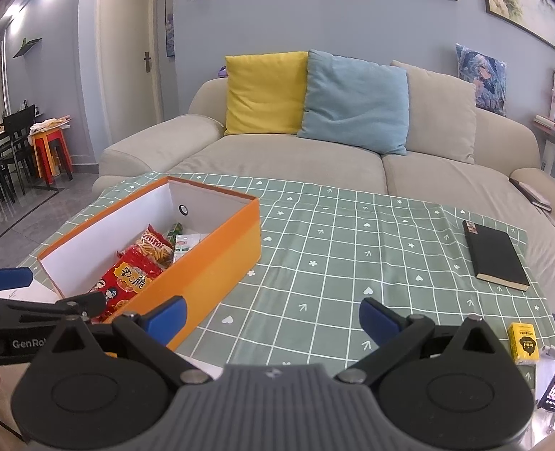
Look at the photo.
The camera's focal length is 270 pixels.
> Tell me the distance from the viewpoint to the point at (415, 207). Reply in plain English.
The point at (415, 207) sits 62.0cm from the camera.
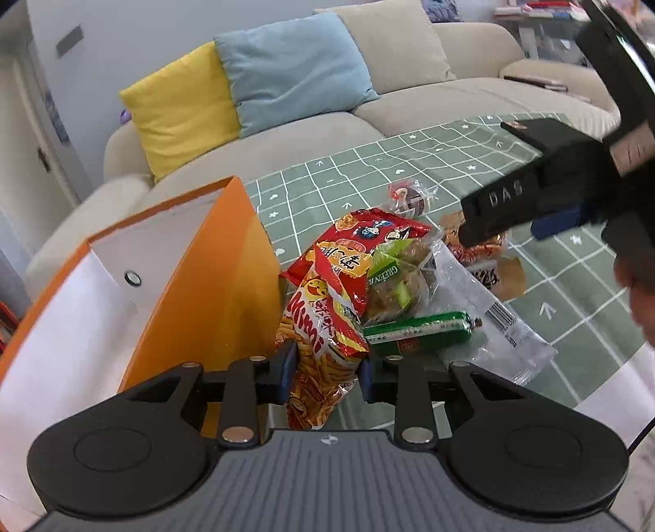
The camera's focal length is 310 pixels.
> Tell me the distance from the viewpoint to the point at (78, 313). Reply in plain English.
The point at (78, 313) sits 23.9cm from the camera.
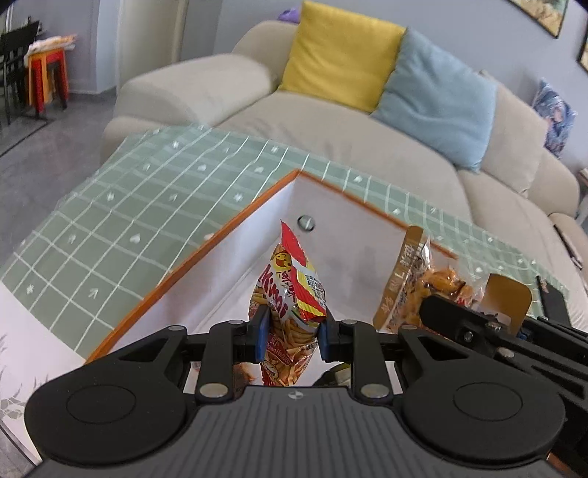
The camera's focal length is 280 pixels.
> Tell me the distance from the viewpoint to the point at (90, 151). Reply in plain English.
The point at (90, 151) sits 110.0cm from the camera.
